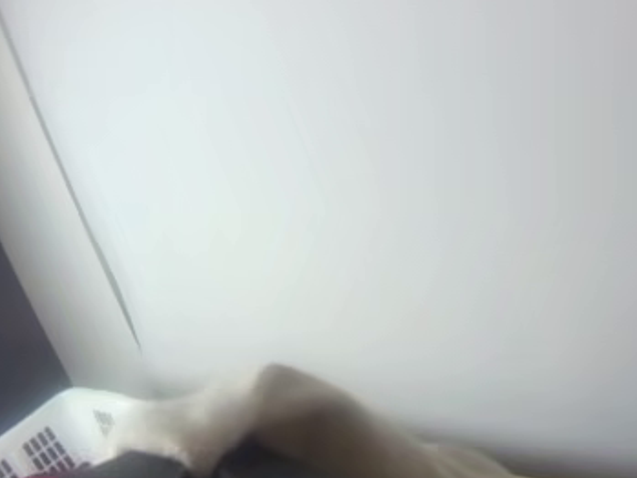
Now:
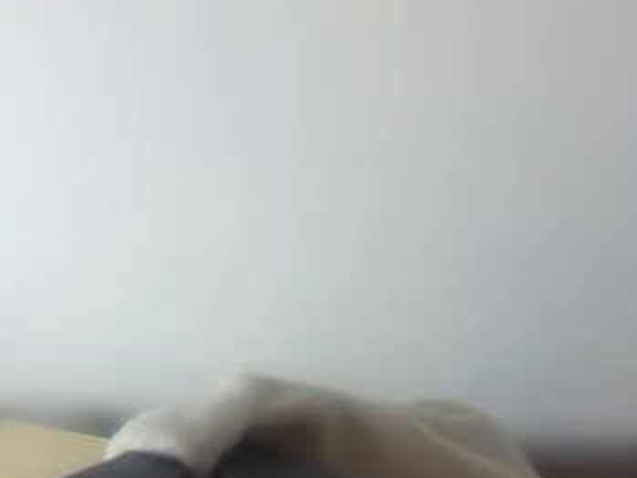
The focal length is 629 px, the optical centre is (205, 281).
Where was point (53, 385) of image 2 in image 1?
[238, 371]
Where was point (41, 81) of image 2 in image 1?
[279, 103]
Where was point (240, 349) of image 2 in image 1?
[422, 356]
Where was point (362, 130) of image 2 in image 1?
[554, 183]
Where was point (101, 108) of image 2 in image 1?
[333, 135]
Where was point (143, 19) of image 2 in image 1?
[380, 65]
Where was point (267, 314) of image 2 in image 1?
[452, 328]
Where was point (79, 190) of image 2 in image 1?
[301, 201]
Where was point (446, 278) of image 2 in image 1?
[605, 314]
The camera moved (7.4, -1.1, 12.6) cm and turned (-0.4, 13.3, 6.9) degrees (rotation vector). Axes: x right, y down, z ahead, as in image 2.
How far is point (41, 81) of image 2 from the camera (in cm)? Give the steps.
In image 1: (279, 103)
Lens distortion: too large to triangulate
Estimated depth ≈ 71.3 cm
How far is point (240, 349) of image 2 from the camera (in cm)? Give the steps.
In image 1: (422, 356)
Lens distortion: too large to triangulate
Estimated depth ≈ 80.6 cm
